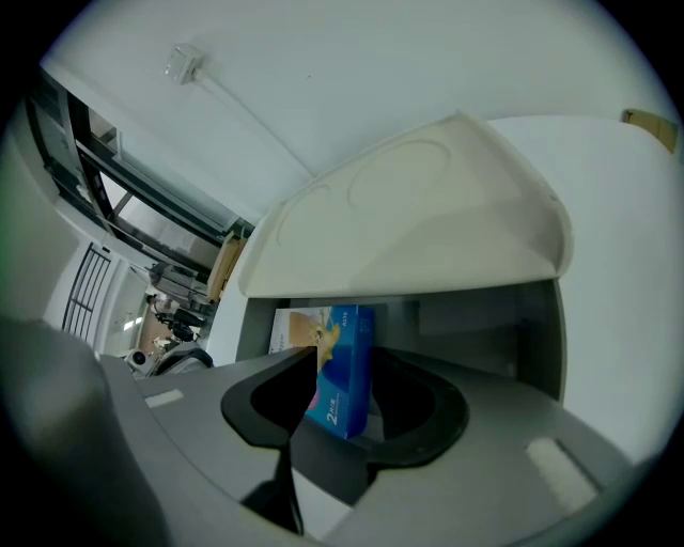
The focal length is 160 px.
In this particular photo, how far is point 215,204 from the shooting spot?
1.005 metres

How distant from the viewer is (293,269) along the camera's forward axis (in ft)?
0.419

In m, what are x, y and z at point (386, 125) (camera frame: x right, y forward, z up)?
(0.098, 0.295, 0.339)

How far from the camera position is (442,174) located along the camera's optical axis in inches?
3.06

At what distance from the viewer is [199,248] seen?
6.835 ft

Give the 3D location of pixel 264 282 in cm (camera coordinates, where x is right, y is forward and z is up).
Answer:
(-7.8, 14.7, -1.1)

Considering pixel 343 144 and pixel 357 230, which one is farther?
pixel 343 144

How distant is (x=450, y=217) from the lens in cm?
6.8

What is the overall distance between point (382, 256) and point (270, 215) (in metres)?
0.185

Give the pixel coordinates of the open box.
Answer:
(539,331)

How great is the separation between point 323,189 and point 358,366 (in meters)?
0.163

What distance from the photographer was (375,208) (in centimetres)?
10.0

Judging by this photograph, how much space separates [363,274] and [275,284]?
0.283 ft

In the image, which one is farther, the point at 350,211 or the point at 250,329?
the point at 250,329

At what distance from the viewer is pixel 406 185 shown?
0.301ft

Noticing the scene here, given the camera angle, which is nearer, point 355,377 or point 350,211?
point 355,377

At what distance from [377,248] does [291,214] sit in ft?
0.441

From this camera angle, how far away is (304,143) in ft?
1.162
